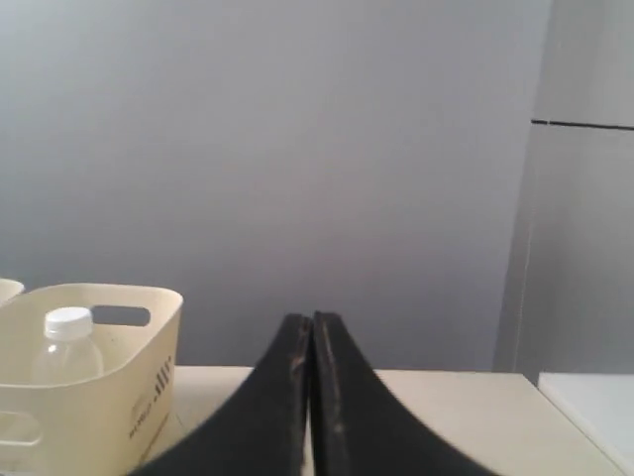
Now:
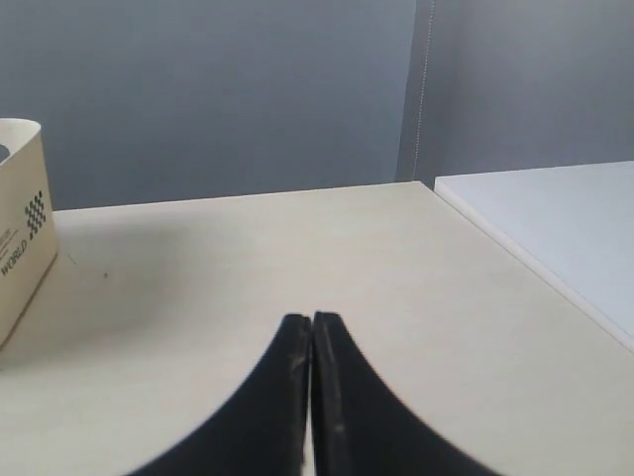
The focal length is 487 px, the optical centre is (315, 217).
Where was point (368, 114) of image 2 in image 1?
[463, 289]
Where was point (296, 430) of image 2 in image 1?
on the gripper
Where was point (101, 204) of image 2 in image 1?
[203, 354]
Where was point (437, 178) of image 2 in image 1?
[540, 374]
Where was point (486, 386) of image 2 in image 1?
out of view
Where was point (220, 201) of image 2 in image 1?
hidden
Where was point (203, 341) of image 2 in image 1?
out of view
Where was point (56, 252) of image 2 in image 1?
[169, 411]
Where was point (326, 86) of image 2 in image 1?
[422, 261]
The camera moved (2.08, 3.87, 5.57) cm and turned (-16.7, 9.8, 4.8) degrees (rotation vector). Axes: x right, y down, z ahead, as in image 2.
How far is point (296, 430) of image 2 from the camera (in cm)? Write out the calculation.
In image 1: it moves with the camera, so can't triangulate
Depth by eye: about 7.0 cm
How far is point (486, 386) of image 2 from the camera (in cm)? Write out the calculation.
In image 1: out of view, so can't triangulate
Depth by eye: about 38.9 cm
